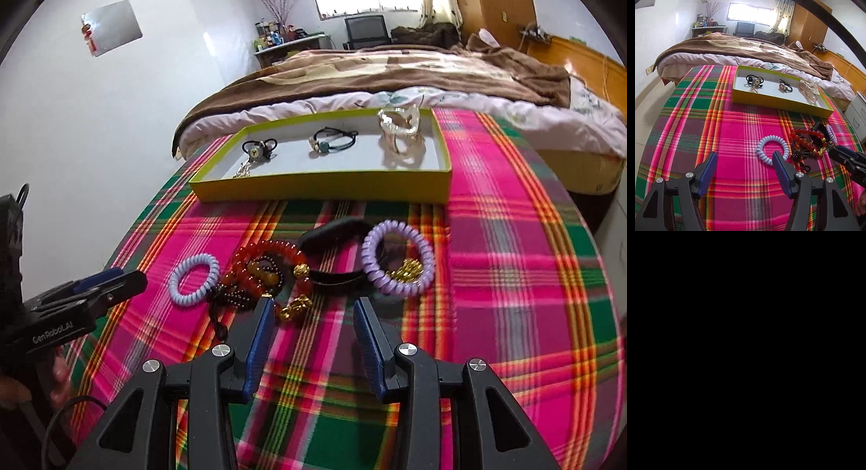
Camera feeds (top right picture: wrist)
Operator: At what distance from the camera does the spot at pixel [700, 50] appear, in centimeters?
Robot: Its depth is about 56.3 centimeters.
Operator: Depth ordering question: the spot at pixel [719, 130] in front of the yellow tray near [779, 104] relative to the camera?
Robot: Yes.
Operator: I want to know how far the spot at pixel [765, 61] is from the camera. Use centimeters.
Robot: 68.3 centimeters, roughly.
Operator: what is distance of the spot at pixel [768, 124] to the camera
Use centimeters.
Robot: Somewhere near 20.5 centimeters.
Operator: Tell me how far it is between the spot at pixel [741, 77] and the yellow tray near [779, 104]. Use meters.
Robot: About 0.151 meters apart.
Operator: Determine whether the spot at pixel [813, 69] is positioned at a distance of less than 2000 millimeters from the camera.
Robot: Yes.
